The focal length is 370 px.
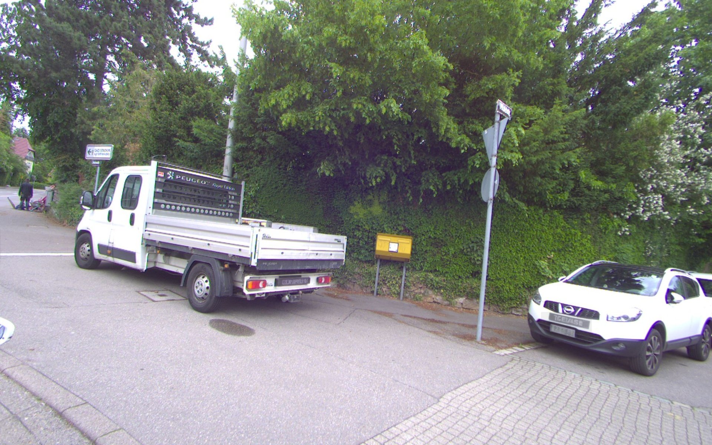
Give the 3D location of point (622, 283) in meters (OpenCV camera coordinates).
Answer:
(5.25, 0.97, 7.27)

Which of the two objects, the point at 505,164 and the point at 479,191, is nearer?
the point at 505,164

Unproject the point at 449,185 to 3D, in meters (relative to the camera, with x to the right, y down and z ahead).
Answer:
(1.93, -0.94, 7.71)

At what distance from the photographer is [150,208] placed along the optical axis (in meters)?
6.36

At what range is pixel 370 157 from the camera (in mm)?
8385

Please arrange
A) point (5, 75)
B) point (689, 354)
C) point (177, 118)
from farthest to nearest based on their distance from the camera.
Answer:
1. point (5, 75)
2. point (177, 118)
3. point (689, 354)

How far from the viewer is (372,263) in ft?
30.1

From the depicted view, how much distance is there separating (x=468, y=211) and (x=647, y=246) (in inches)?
230

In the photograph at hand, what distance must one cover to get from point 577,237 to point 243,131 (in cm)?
883

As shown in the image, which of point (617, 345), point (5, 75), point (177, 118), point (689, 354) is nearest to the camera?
point (617, 345)

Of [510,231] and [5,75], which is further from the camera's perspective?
[5,75]

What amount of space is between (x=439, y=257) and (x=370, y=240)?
5.74ft

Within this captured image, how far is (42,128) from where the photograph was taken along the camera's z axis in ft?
53.1

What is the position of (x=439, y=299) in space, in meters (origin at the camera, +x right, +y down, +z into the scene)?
(2.04, 1.60, 9.05)

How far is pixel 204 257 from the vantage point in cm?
541

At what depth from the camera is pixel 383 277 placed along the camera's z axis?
9.09m

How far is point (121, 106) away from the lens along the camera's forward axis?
13.2 metres

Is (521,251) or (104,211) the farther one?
(521,251)

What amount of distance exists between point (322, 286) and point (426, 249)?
3.45 metres

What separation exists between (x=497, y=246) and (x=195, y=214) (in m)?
6.74

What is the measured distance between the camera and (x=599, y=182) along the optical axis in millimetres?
8830

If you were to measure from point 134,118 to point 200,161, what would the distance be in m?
3.73

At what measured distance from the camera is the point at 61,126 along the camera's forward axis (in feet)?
52.9
